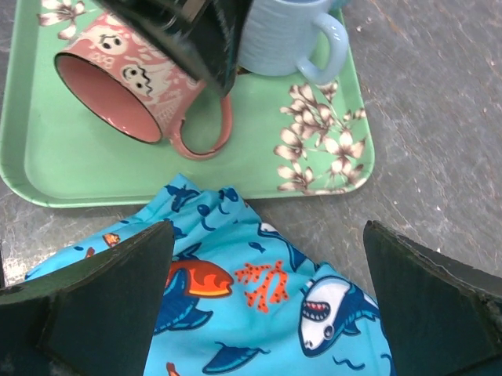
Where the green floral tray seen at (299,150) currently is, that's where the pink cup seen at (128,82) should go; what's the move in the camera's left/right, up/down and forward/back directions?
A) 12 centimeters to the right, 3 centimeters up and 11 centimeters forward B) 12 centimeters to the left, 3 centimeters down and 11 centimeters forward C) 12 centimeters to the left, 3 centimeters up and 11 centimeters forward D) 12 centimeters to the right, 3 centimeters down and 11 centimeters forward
D
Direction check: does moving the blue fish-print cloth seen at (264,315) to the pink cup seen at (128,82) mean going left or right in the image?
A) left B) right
A
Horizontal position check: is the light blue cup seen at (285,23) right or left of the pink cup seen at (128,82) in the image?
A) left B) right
B
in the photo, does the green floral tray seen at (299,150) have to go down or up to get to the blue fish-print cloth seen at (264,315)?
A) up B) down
B
